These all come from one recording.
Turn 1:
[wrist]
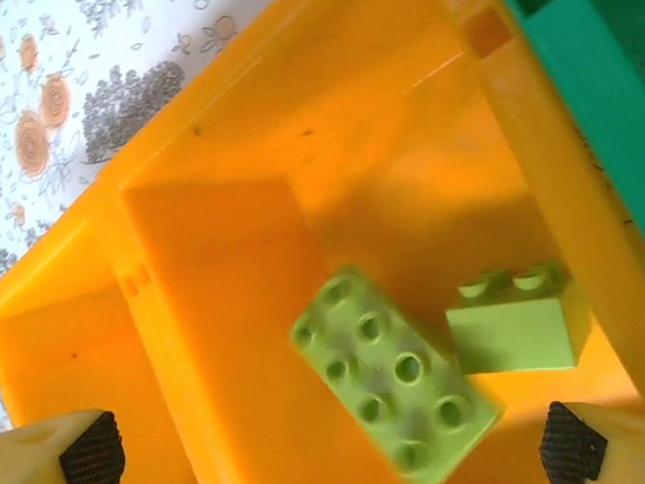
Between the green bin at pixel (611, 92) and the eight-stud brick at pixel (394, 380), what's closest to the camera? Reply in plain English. The green bin is closest.
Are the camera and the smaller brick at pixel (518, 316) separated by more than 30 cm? no
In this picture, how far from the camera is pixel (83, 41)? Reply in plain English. Pixel (83, 41) sits about 28 cm away.
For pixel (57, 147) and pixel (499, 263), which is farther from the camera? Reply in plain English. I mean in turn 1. The farther one is pixel (57, 147).
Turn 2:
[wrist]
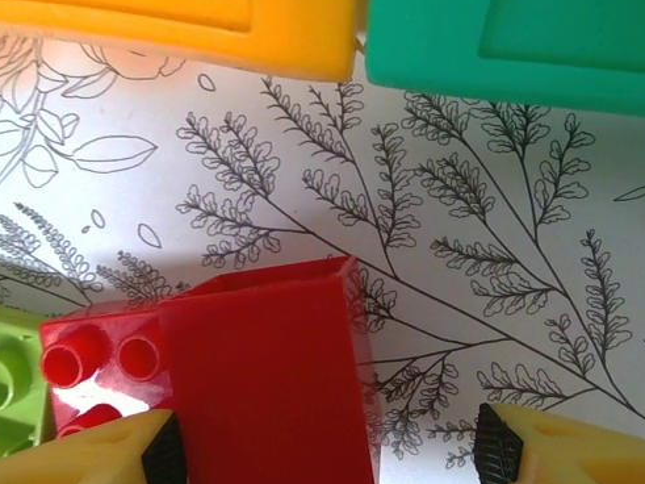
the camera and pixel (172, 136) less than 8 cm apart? no
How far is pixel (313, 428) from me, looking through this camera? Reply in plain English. About 8 cm from the camera.
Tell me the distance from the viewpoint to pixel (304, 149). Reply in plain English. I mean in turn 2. Pixel (304, 149) sits about 11 cm away.
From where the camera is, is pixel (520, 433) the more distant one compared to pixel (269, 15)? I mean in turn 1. yes
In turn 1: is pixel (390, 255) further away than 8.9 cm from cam yes
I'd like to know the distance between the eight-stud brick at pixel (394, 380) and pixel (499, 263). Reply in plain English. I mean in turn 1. It comes to 5 cm.
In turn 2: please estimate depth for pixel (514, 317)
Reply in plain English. Around 11 cm.
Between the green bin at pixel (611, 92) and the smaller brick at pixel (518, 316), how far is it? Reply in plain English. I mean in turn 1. Around 7 cm, point to point.
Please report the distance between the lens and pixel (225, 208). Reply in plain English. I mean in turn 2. Roughly 11 cm.
